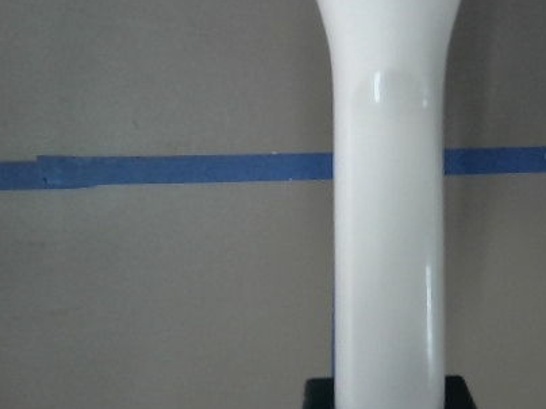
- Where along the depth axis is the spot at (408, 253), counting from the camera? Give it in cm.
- 12.7cm.
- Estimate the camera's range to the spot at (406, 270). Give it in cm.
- 12.7cm.
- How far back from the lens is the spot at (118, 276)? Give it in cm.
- 22.5cm.
